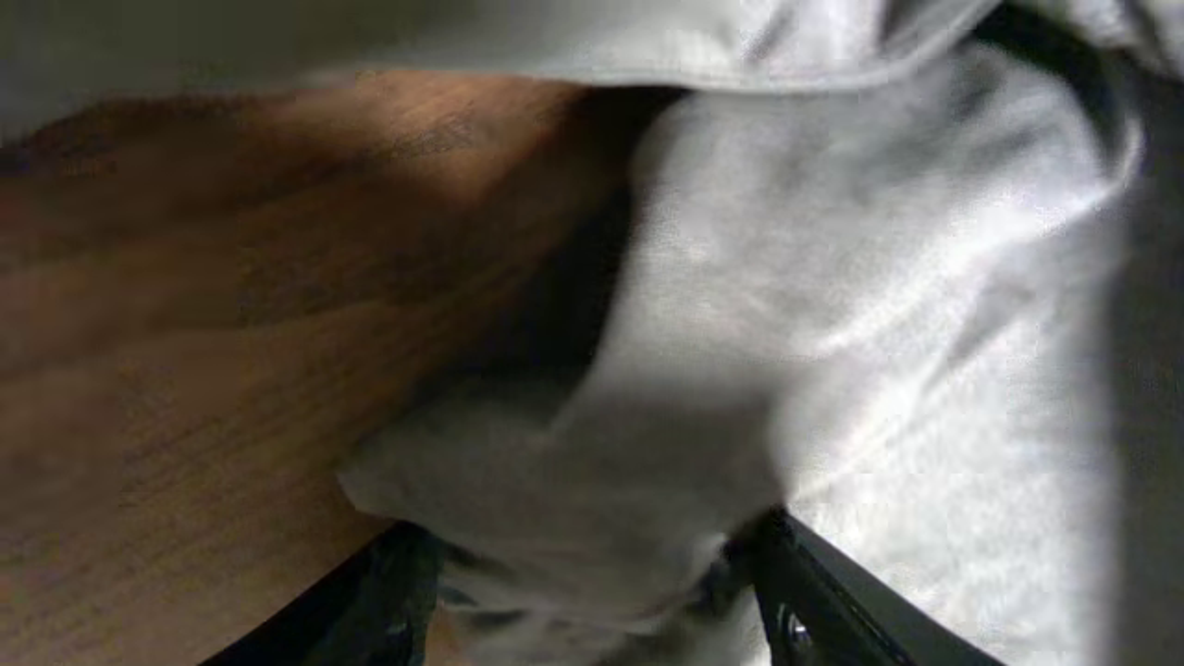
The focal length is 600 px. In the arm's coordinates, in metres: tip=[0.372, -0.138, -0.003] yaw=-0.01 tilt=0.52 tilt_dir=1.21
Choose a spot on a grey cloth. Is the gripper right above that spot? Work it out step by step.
Grey cloth: pixel (890, 357)
Spot straight below the gripper: (590, 546)
Gap right in the picture ≈ 0.046 m
Gap up in the picture ≈ 0.030 m
Picture right, in the arm's axes = (cos(yaw), sin(yaw)) = (cos(-0.01), sin(-0.01)) = (1.000, -0.010)
Picture up, in the arm's axes = (-sin(yaw), cos(yaw)) = (0.010, 1.000)
Move = gap right · picture right + gap up · picture up = 0.046 · (1.000, -0.010) + 0.030 · (0.010, 1.000) = (0.046, 0.030) m
Target = tip + move = (0.372, -0.138) + (0.046, 0.030) = (0.418, -0.108) m
Length of the move = √(0.046² + 0.030²) = 0.055 m
Lined up (within 0.02 m)? 0.055 ≥ 0.02, so no
